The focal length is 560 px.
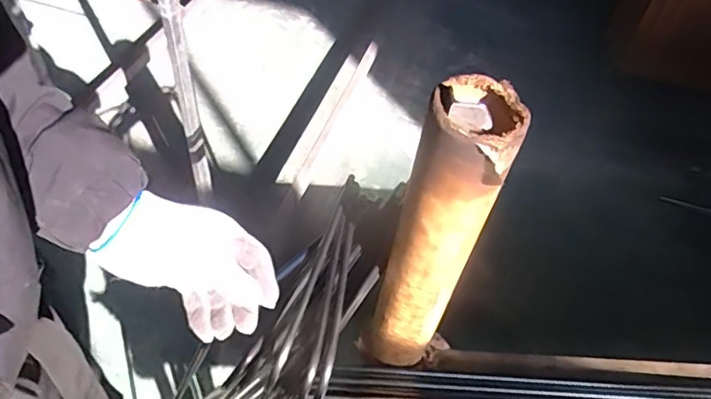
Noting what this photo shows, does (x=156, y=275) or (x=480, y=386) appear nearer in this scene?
(x=156, y=275)

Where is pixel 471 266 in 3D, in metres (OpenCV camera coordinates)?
(0.367, 0.211, 1.762)

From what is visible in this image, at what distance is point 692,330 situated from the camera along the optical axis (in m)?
1.73

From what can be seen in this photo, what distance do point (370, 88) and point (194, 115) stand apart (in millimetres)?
1013

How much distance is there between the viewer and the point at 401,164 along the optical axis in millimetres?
1969

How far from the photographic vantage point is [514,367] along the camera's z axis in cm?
82.9

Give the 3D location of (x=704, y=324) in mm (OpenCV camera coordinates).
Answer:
(1076, 386, 1715)

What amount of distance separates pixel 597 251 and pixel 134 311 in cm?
146.3

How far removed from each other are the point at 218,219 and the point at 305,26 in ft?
6.83

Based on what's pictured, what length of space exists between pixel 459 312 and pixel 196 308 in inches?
53.05

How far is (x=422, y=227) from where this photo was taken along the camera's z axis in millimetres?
556

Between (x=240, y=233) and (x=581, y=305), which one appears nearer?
(x=240, y=233)

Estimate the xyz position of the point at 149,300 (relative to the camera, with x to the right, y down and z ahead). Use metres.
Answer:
(-0.539, 0.264, 1.453)

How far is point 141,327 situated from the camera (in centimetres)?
143.0

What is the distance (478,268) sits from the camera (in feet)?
5.81

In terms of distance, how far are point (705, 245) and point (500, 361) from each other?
47.48 inches

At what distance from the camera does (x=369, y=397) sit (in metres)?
0.77

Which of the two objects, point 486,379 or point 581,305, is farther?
point 581,305

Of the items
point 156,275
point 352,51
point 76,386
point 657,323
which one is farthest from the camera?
point 352,51

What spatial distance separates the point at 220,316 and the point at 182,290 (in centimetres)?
4.5

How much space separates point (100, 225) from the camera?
42.4 centimetres

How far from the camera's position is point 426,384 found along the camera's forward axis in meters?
0.80

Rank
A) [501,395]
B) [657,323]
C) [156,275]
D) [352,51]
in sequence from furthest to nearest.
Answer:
[352,51] → [657,323] → [501,395] → [156,275]
